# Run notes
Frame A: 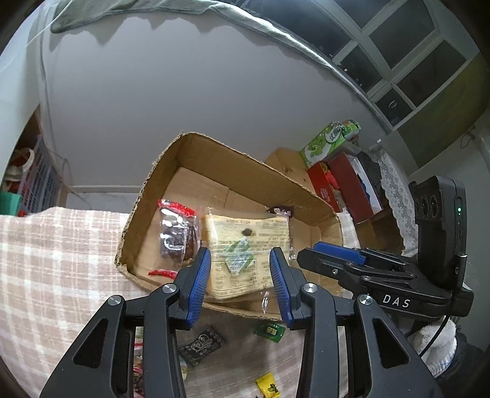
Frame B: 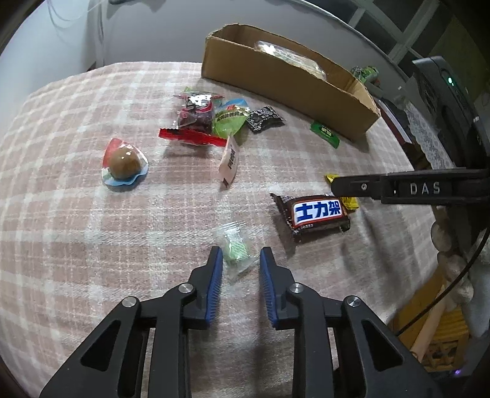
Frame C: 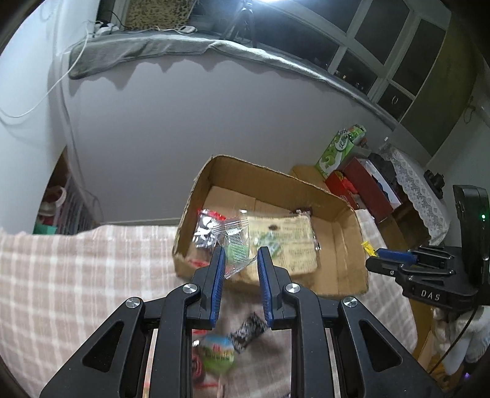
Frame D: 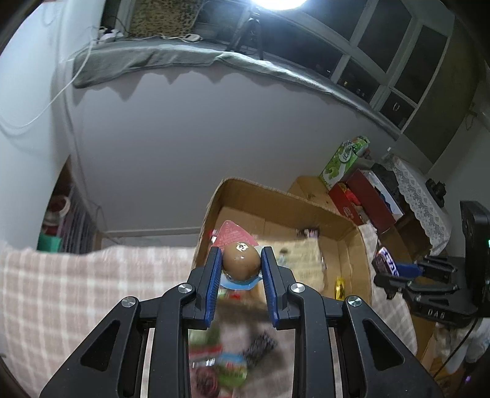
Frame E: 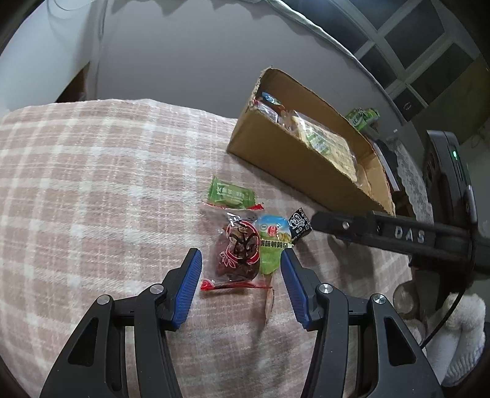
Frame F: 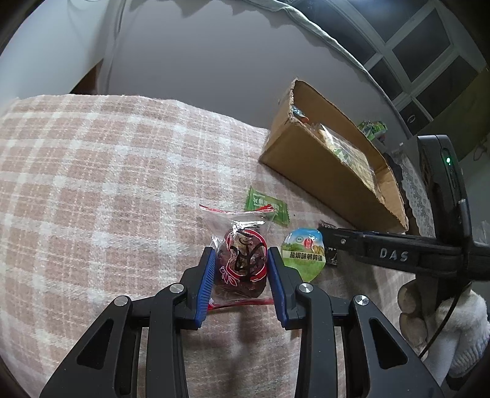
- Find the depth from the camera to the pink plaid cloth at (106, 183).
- 11.4 centimetres
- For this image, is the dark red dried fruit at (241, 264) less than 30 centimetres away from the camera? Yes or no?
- yes
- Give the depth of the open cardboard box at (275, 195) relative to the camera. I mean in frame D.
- 29.2 centimetres
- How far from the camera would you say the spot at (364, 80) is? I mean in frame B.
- 62.3 centimetres
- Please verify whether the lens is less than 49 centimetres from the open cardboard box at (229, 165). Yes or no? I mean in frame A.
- yes
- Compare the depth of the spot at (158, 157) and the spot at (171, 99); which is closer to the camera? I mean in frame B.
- the spot at (158, 157)
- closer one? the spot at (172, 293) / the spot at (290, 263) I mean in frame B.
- the spot at (172, 293)
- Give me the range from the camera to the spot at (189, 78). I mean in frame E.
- 52.7 centimetres
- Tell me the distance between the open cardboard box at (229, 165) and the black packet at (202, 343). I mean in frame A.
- 21.5 centimetres
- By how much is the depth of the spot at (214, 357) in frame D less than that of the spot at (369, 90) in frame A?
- 127.5 centimetres
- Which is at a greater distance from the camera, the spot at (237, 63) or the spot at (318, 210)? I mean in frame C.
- the spot at (237, 63)
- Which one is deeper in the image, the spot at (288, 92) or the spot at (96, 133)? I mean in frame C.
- the spot at (288, 92)
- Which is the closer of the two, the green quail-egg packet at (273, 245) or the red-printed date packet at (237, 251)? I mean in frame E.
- the red-printed date packet
